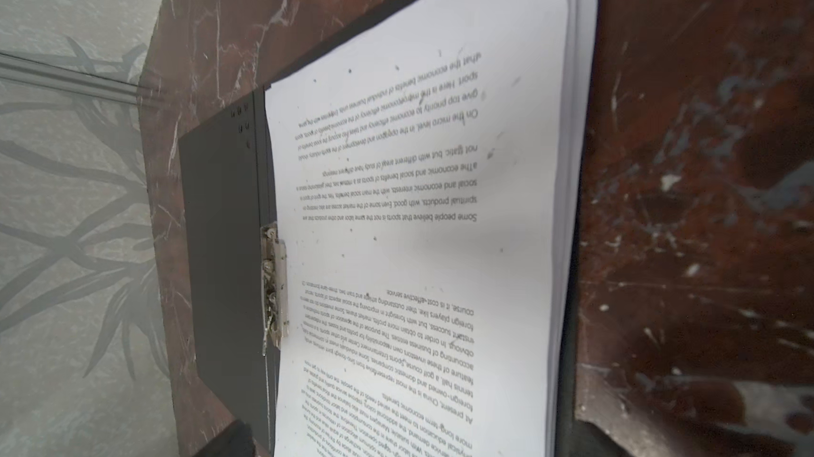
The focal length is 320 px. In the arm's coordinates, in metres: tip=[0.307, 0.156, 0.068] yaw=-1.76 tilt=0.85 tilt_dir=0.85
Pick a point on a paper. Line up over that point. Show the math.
Paper: at (414, 126)
Going straight down, the gripper lands at: (489, 378)
Gap right in the image: about -0.042 m
Gap up in the image: about 0.102 m
Image right, in the arm's axes = (cos(yaw), sin(yaw)) = (cos(-1.76), sin(-1.76)) = (-0.188, -0.982)
Image up, in the arm's axes = (-sin(yaw), cos(yaw)) = (0.982, -0.188)
Move = gap right * image right + gap up * image up = -0.042 * (-0.188, -0.982) + 0.102 * (0.982, -0.188) = (0.108, 0.022) m
New position = tip + move = (0.307, 0.156) + (0.108, 0.022) = (0.415, 0.178) m
Distance to move = sqrt(0.108^2 + 0.022^2) = 0.110 m
Lined up before moving (within 0.02 m)? 0.110 >= 0.02, so no
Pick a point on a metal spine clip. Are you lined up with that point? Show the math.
Metal spine clip: at (272, 245)
Going straight down, the gripper lands at: (489, 378)
Gap right in the image: about -0.197 m
Gap up in the image: about 0.044 m
Image right, in the arm's axes = (cos(yaw), sin(yaw)) = (cos(-1.76), sin(-1.76)) = (-0.188, -0.982)
Image up, in the arm's axes = (-sin(yaw), cos(yaw)) = (0.982, -0.188)
Move = gap right * image right + gap up * image up = -0.197 * (-0.188, -0.982) + 0.044 * (0.982, -0.188) = (0.080, 0.185) m
New position = tip + move = (0.307, 0.156) + (0.080, 0.185) = (0.387, 0.341) m
Distance to move = sqrt(0.080^2 + 0.185^2) = 0.202 m
Lined up (within 0.02 m)? 0.202 >= 0.02, so no
